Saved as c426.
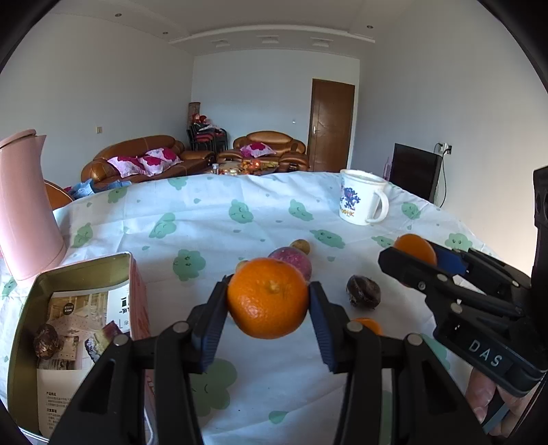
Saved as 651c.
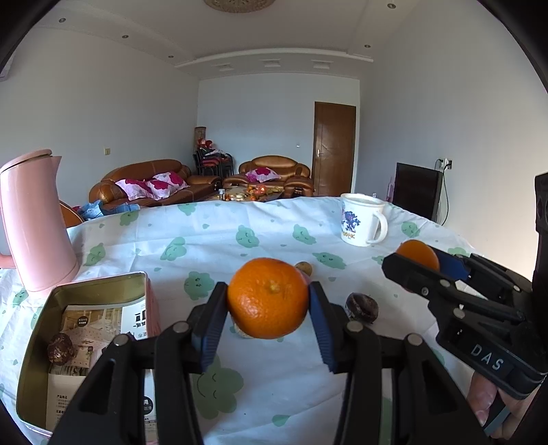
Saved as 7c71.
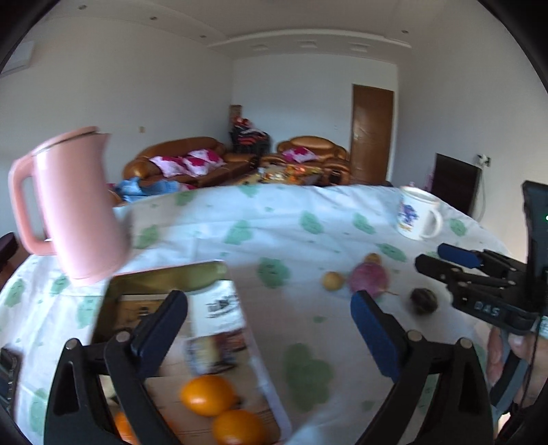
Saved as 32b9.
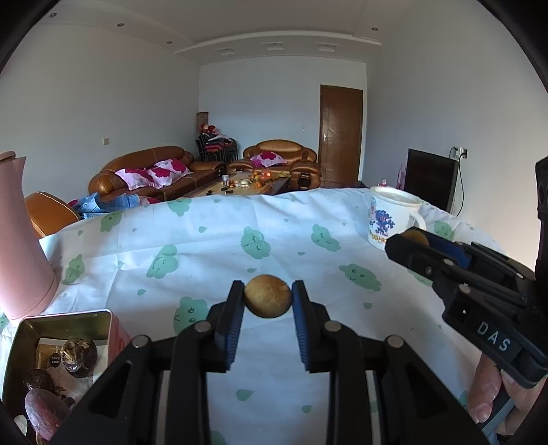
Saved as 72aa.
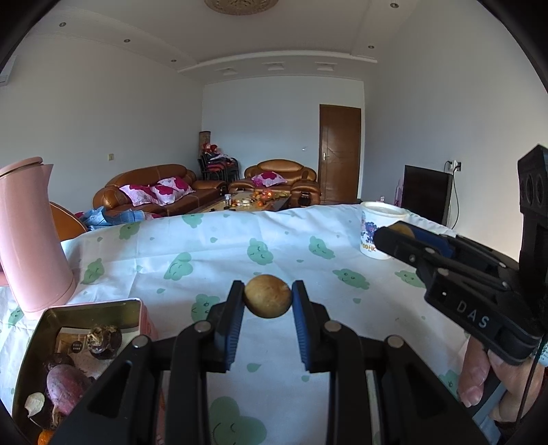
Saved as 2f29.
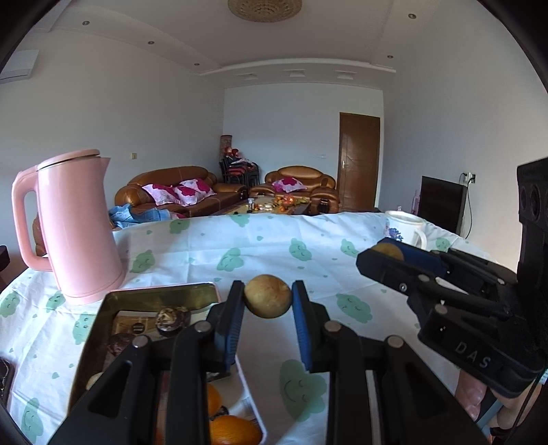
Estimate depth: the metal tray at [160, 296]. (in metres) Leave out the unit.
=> 0.23
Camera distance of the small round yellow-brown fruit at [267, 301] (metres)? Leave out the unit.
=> 0.10
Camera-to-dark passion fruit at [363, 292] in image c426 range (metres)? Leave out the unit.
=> 0.19
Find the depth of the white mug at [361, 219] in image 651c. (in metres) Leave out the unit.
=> 0.39
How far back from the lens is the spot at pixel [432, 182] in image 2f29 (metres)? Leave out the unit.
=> 1.41
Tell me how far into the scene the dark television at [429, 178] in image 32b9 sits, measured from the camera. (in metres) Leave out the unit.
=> 1.22
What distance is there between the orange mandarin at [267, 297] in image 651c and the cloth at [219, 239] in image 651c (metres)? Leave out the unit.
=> 0.32
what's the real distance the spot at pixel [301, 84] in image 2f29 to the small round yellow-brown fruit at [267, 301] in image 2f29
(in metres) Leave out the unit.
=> 4.84
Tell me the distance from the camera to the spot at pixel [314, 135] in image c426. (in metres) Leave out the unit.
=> 3.84
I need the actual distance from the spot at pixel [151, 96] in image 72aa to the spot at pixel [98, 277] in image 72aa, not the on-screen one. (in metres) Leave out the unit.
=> 3.61
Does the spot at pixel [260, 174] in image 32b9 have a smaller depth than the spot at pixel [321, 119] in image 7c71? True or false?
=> true
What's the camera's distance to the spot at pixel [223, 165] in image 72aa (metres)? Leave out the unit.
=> 3.83
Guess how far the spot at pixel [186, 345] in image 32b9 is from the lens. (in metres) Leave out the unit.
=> 0.07
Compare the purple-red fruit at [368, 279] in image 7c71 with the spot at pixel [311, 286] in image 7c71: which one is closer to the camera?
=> purple-red fruit at [368, 279] in image 7c71
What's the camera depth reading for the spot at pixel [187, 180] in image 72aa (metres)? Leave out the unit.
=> 3.31
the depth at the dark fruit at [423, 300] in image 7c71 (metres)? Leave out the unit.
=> 0.19
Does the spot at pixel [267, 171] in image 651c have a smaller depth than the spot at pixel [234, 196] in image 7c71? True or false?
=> false
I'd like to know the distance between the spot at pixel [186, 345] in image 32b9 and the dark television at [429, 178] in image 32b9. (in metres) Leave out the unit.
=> 1.79
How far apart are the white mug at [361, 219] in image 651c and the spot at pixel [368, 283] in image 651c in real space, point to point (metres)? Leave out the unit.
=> 0.15
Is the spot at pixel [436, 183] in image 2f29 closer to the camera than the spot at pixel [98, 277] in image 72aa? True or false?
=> false
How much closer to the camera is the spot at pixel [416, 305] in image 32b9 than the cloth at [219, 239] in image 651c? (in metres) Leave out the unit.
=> 0.20
